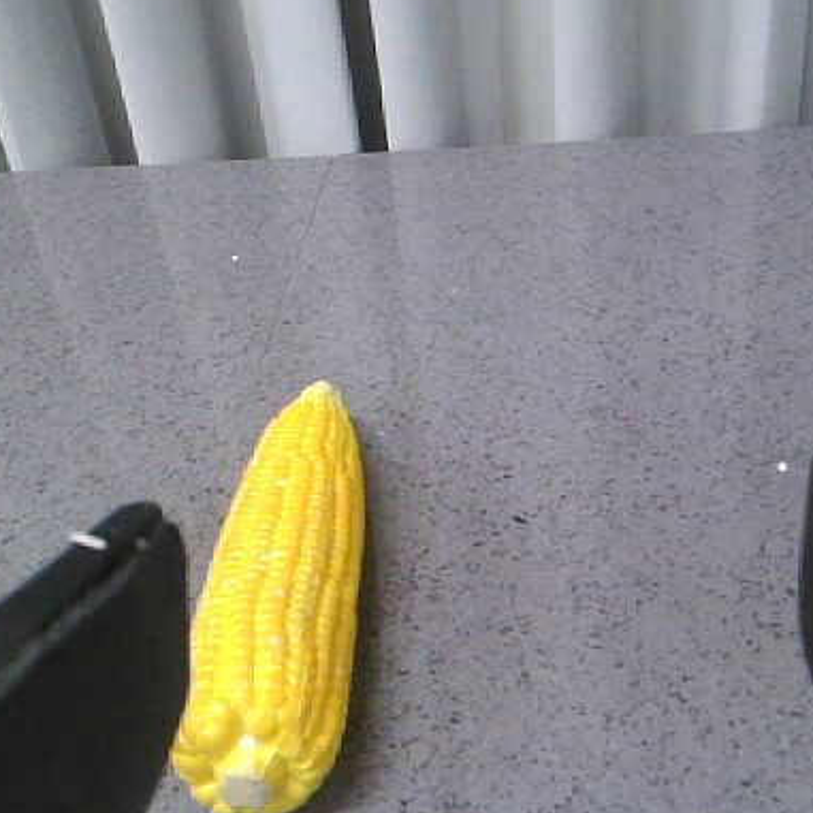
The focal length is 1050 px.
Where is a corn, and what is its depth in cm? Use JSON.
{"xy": [257, 745], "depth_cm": 28.2}
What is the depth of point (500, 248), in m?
0.578
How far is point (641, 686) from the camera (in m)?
0.332
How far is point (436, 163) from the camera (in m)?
0.681
